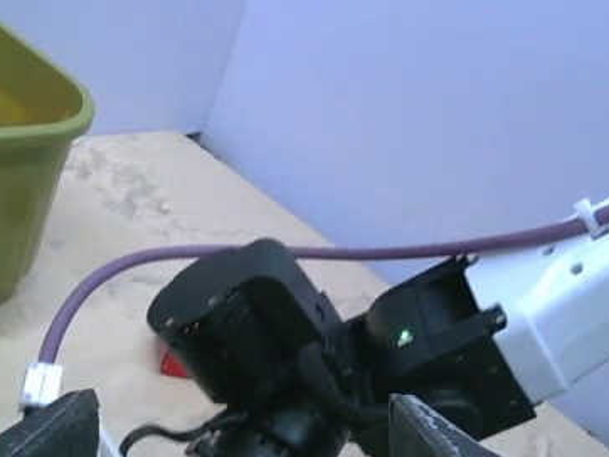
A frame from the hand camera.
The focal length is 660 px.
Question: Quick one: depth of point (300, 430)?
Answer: about 11.4 in

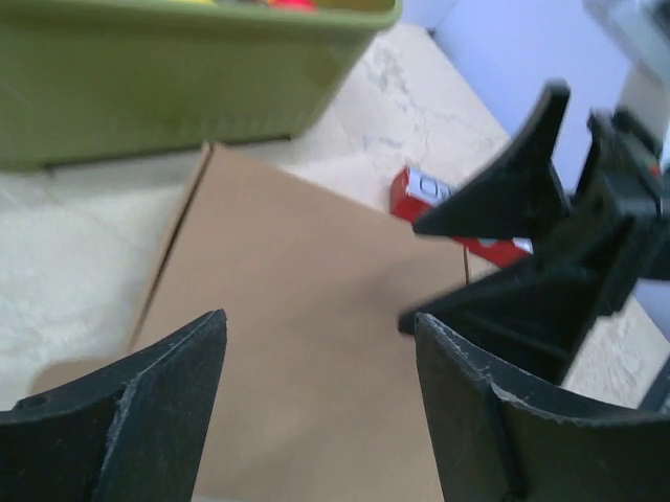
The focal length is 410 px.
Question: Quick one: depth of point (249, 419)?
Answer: about 9.5 in

